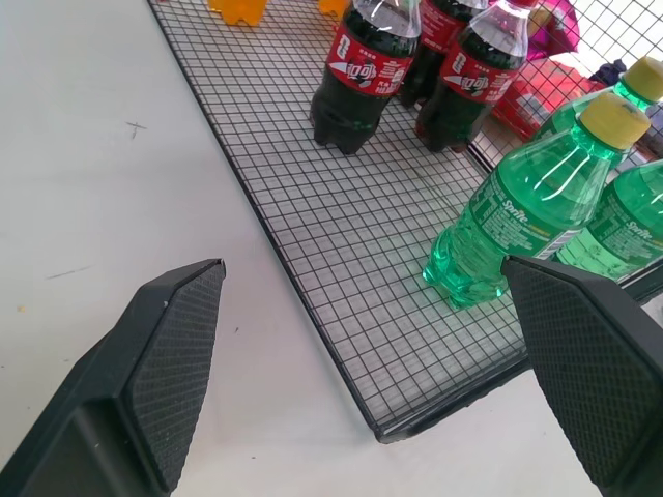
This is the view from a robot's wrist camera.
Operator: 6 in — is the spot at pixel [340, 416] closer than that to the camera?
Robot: No.
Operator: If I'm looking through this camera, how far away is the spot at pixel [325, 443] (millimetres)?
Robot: Maybe 214 mm.
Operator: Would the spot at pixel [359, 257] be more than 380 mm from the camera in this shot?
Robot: No.
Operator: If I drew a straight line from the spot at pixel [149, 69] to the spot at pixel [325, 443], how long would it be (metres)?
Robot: That's roughly 0.324 m.
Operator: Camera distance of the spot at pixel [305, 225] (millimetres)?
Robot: I'd estimate 299 mm.
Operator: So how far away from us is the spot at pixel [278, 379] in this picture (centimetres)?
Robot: Approximately 22.6 cm.
